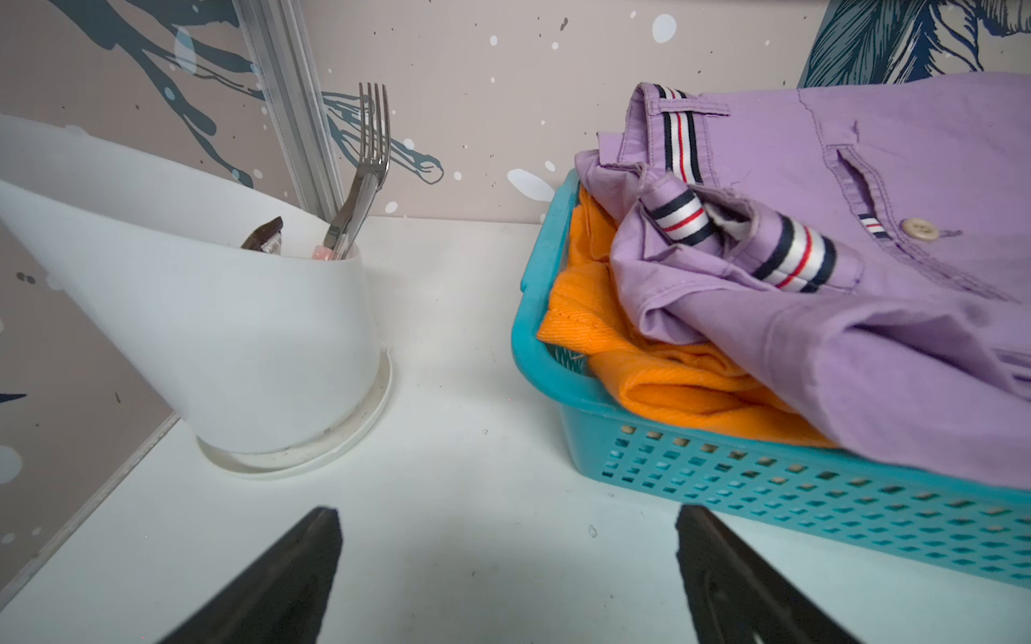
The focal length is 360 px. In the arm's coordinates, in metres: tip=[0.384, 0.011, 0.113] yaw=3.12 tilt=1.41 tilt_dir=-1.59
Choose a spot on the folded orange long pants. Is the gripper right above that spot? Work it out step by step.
Folded orange long pants: pixel (659, 379)
Where the gripper would land: below the picture
Gap right in the picture ≈ 0.044 m
Gap up in the picture ≈ 0.030 m
Picture right, in the arm's axes = (cos(yaw), sin(yaw)) = (cos(3.12), sin(3.12)) = (-1.000, 0.022)
Picture up, in the arm's axes = (-sin(yaw), cos(yaw)) = (-0.022, -1.000)
Move = gap right × picture right + gap up × picture up = 0.044 × (-1.000, 0.022) + 0.030 × (-0.022, -1.000) = (-0.045, -0.029) m
Target = tip + move = (0.384, 0.011) + (-0.045, -0.029) = (0.339, -0.018) m
Distance to move = √((-0.045)² + (-0.029)²) = 0.054 m
Lined up (within 0.02 m)? 0.054 ≥ 0.02, so no
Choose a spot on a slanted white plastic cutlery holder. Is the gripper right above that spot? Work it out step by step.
Slanted white plastic cutlery holder: pixel (224, 334)
Where the gripper would land: below the picture
Gap right in the picture ≈ -0.121 m
Gap up in the picture ≈ 0.069 m
Picture right, in the arm's axes = (cos(yaw), sin(yaw)) = (cos(3.12), sin(3.12)) = (-1.000, 0.022)
Picture up, in the arm's axes = (-sin(yaw), cos(yaw)) = (-0.022, -1.000)
Move = gap right × picture right + gap up × picture up = -0.121 × (-1.000, 0.022) + 0.069 × (-0.022, -1.000) = (0.119, -0.072) m
Target = tip + move = (0.384, 0.011) + (0.119, -0.072) = (0.503, -0.061) m
Distance to move = √(0.119² + (-0.072)²) = 0.139 m
Lined up (within 0.02 m)? 0.139 ≥ 0.02, so no
